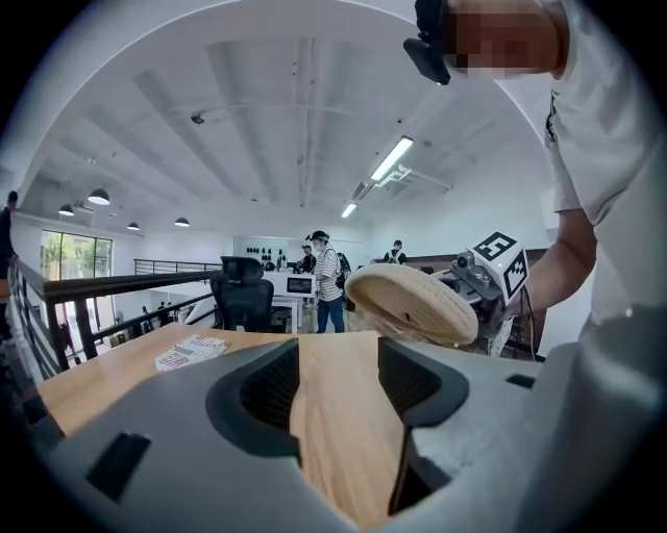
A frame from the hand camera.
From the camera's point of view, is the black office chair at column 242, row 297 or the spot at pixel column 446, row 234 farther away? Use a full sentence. Between the spot at pixel column 446, row 234 and the black office chair at column 242, row 297, the object deeper in the scene is the spot at pixel column 446, row 234.
